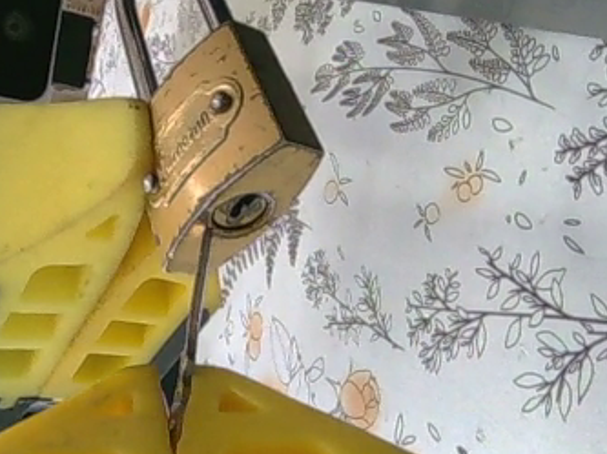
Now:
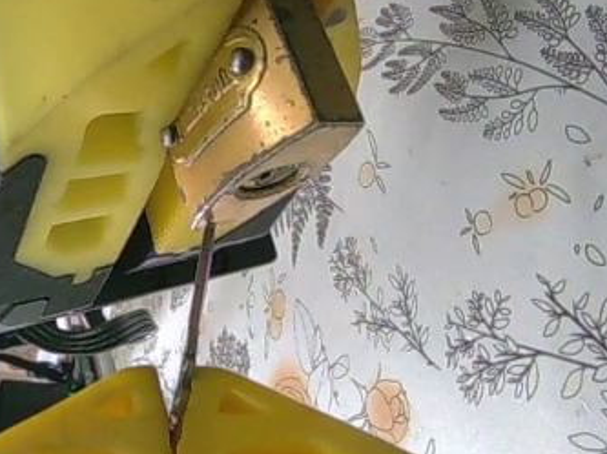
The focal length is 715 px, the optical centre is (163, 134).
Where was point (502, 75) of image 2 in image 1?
[439, 86]
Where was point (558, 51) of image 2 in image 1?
[483, 60]
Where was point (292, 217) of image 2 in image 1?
[265, 244]
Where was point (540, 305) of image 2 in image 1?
[483, 273]
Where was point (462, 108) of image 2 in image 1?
[408, 119]
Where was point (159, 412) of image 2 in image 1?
on the gripper
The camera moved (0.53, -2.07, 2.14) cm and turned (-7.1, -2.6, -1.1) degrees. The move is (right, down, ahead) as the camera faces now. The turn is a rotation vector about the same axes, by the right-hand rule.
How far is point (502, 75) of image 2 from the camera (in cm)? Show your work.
In image 1: (439, 86)
Lens distortion: small
Without the rotation = (439, 86) rotated by (7.1, 2.6, 1.1) degrees = (484, 0)
Shift in y = 0 - 75 = -75 px
Pixels from centre = 0 - 134 = -134 px
Depth = (focal length · move down - pixels from centre · move ahead) / shift = (715 · (-2.07) - (-134) · 2.14) / (-75) = (-1480.05 - (-286.76)) / (-75) = -1193.29 / (-75) = 15.9 cm
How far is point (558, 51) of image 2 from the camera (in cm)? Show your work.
In image 1: (483, 60)
Lens distortion: small
Without the rotation = (483, 60) rotated by (7.1, 2.6, 1.1) degrees = (532, -27)
Shift in y = -27 - 51 = -78 px
Pixels from centre = -27 - 134 = -161 px
Depth = (focal length · move down - pixels from centre · move ahead) / shift = (715 · (-2.07) - (-161) · 2.14) / (-78) = (-1480.05 - (-344.54)) / (-78) = -1135.51 / (-78) = 14.6 cm
